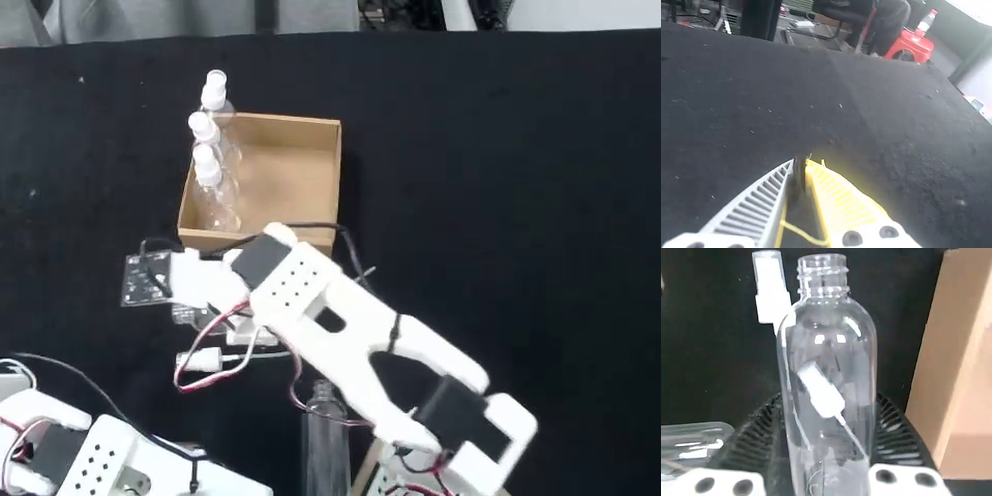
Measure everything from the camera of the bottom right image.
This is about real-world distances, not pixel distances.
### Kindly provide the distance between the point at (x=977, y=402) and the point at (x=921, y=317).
around 3.9 in

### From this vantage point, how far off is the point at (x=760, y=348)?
around 7.0 in

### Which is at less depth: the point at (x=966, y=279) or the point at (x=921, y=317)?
the point at (x=966, y=279)

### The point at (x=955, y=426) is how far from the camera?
around 8.6 in

